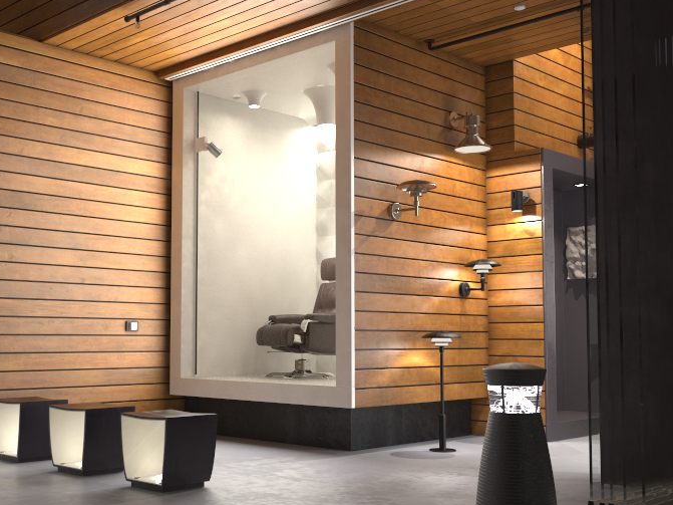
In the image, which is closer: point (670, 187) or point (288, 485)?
point (670, 187)

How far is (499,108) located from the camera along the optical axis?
295 inches

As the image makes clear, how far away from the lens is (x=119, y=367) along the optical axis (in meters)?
7.09

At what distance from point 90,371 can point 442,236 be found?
296cm

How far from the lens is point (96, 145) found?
7050 millimetres

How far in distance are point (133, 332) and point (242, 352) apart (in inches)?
42.3

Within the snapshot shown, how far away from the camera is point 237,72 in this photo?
7125 millimetres

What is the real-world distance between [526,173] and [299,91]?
79.9 inches

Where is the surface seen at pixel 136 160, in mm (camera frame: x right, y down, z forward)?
(-1666, -771, 7340)

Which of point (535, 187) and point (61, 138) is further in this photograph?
point (535, 187)

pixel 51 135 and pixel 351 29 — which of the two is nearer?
pixel 351 29

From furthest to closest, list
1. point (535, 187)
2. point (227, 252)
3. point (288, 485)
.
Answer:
point (227, 252) → point (535, 187) → point (288, 485)

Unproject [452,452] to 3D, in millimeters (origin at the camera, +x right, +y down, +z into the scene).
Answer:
(818, 1410, 6305)

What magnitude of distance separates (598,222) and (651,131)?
1.49 ft

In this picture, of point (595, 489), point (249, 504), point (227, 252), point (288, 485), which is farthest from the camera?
point (227, 252)

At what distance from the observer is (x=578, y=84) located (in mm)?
8273

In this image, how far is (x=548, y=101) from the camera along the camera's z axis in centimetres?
783

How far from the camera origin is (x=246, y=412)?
7.03 metres

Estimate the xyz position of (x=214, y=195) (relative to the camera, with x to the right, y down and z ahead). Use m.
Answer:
(-1.07, -0.50, 7.72)

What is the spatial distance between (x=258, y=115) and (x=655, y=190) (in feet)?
15.9

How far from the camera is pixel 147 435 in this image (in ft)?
15.9

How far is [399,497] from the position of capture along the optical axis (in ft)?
14.7

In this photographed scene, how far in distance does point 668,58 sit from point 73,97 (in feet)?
14.9
